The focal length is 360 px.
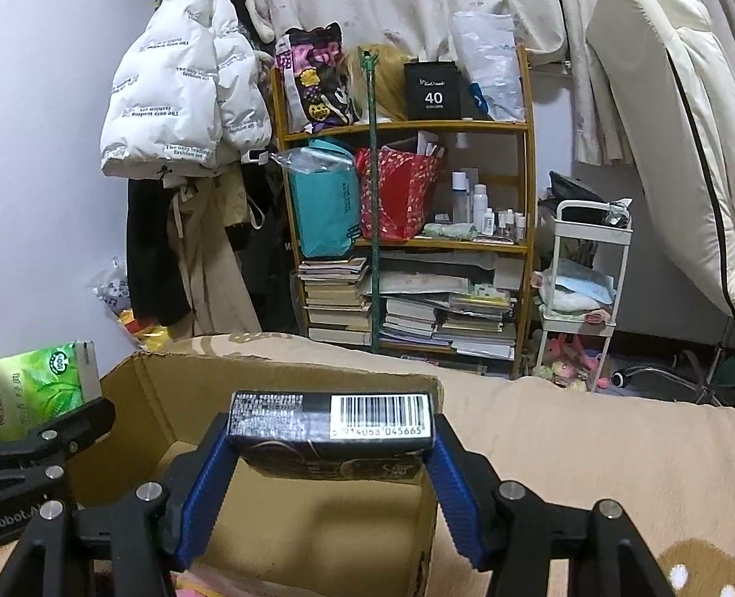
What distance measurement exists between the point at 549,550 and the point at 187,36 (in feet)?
3.422

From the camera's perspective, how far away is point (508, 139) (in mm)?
1015

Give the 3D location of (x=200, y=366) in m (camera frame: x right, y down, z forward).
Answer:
(-0.125, 0.050, 0.246)

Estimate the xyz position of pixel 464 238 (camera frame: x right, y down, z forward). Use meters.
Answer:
(0.268, -0.168, 0.959)

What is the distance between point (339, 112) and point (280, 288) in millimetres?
598

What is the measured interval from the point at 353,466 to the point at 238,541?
0.185 m

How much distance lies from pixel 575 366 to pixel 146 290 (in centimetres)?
131.7

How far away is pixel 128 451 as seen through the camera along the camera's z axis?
23.4 cm

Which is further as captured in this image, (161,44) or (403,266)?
(403,266)

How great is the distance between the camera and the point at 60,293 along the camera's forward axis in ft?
2.714

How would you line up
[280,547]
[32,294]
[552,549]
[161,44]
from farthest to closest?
1. [32,294]
2. [161,44]
3. [280,547]
4. [552,549]

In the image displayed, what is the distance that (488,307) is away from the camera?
1.003 meters

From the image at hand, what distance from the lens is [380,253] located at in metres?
1.054

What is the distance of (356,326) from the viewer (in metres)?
1.111

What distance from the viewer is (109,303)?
3.032ft

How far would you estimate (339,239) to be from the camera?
0.997 meters

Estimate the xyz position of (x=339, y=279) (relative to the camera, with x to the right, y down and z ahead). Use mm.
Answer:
(-83, -55, 1056)

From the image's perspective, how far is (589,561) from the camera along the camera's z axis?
5.1 centimetres

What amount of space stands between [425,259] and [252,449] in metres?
0.979

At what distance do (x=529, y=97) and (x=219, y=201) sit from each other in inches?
36.40

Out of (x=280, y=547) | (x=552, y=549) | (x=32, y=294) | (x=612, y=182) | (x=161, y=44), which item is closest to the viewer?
(x=552, y=549)

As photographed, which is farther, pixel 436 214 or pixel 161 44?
pixel 436 214
